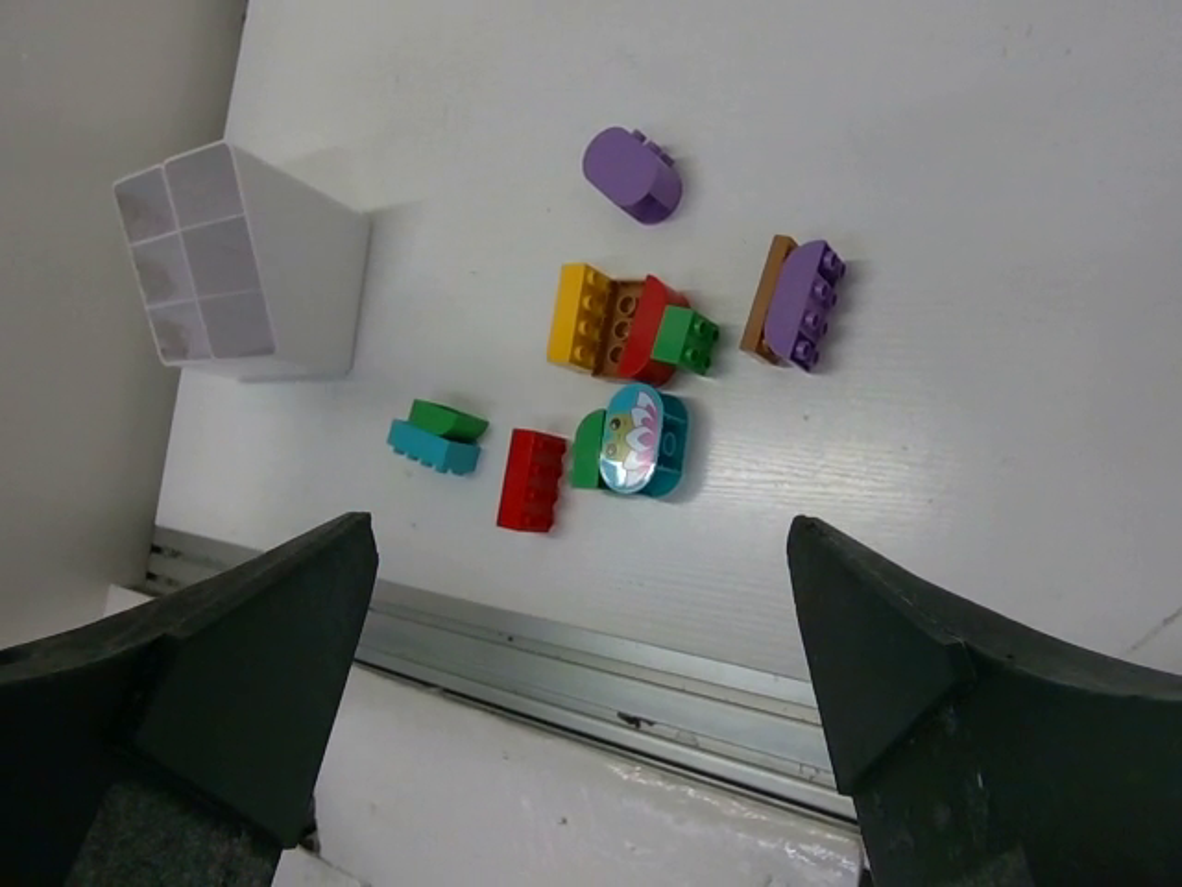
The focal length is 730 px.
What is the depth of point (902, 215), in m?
0.372
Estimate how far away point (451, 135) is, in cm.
58.4
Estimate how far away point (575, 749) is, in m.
0.431
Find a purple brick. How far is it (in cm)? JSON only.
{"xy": [795, 328], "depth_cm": 36.2}
